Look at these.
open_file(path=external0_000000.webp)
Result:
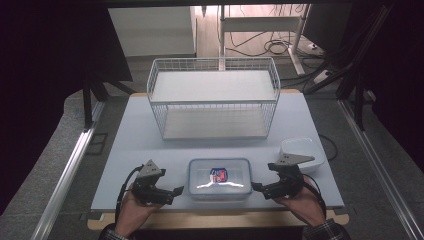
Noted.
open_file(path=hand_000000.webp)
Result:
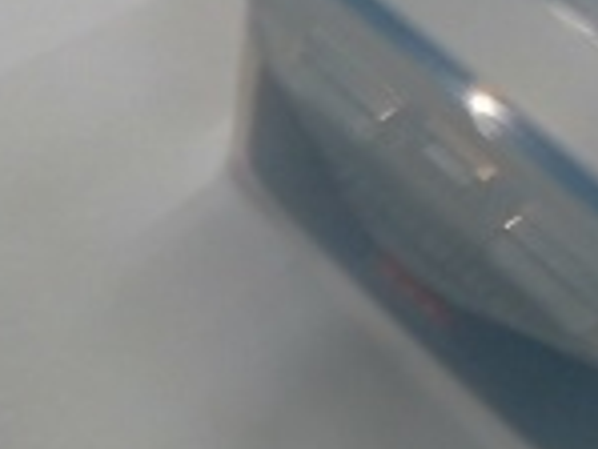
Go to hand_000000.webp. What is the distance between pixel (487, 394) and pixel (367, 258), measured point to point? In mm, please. Approximately 38 millimeters.
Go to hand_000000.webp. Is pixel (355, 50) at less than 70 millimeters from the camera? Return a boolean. false
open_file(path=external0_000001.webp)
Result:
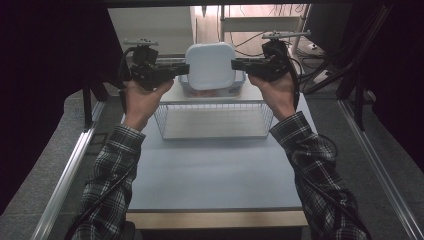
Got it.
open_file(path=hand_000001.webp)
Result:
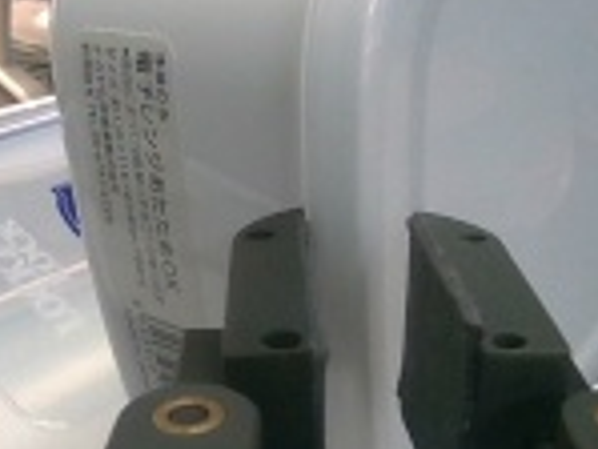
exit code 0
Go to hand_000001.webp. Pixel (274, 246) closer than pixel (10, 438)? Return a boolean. true
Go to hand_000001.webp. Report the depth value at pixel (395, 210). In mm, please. It's 124 millimeters away.
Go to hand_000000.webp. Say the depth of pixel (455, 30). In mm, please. Roughly 134 millimeters.
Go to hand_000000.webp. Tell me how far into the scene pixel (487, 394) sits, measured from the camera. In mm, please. Roughly 174 millimeters from the viewpoint.
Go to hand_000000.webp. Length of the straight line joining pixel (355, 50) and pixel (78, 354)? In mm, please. About 80 millimeters, straight-line.
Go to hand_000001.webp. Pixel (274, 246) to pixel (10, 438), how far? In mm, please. About 91 millimeters.
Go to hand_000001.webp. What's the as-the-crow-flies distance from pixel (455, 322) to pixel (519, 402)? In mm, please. Roughly 11 millimeters.
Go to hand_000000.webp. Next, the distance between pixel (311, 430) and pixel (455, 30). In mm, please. Close to 78 millimeters.
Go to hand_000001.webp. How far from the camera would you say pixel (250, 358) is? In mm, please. 82 millimeters, roughly.
